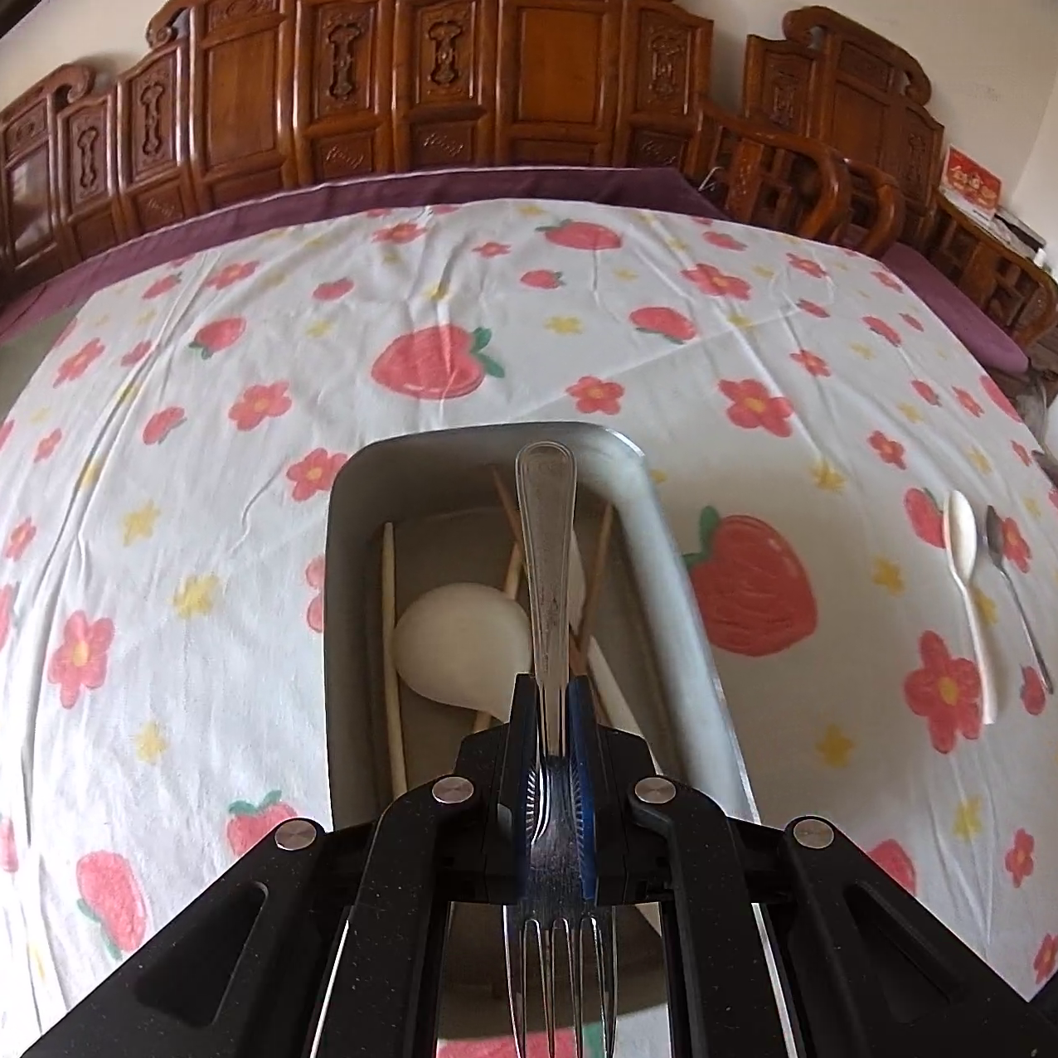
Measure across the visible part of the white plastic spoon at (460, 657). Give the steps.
Actual span ≈ 4.7 cm
Edge pixels: (447, 703), (481, 585)
Apparent span = √((481 - 447)² + (703 - 585)²) = 123 px
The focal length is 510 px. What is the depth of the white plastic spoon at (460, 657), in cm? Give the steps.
Depth = focal length · actual span / apparent span = 510 · 4.7 / 123 = 19.5 cm
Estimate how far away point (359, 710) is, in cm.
16.5
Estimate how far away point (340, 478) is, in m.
0.177
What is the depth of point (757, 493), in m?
0.266
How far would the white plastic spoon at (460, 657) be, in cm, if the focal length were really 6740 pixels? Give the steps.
Depth = focal length · actual span / apparent span = 6740 · 4.7 / 123 = 257.5 cm
